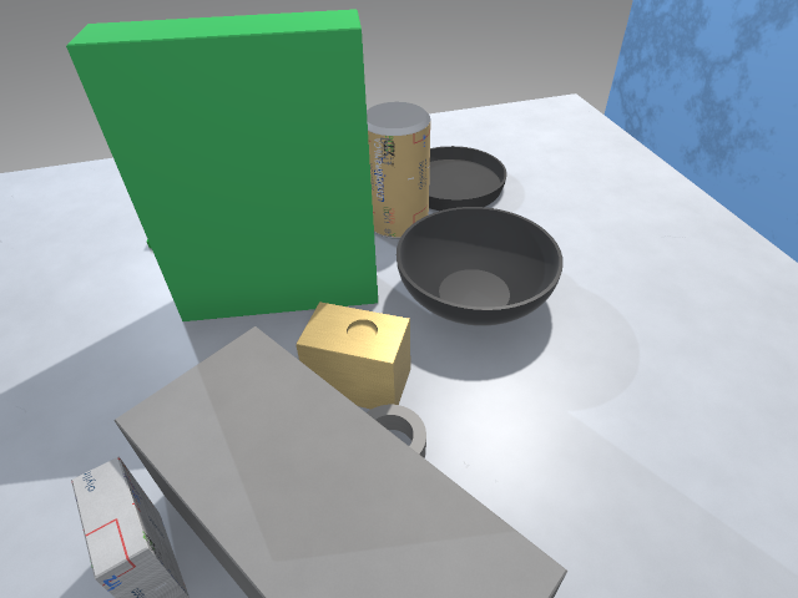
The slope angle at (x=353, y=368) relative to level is 90 deg.
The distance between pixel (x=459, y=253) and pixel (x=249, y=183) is 21.6 centimetres.
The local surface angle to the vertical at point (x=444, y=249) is 49 deg.
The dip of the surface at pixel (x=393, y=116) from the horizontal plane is 0 deg.
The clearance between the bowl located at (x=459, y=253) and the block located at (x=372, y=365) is 3.6 centimetres.
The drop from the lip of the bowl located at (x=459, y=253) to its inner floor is 4.6 centimetres.
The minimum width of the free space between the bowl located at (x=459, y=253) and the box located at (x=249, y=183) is 1.8 centimetres.
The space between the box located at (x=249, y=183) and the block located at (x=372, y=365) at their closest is 5.3 centimetres.
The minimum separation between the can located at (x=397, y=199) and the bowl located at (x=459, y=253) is 3.3 centimetres.
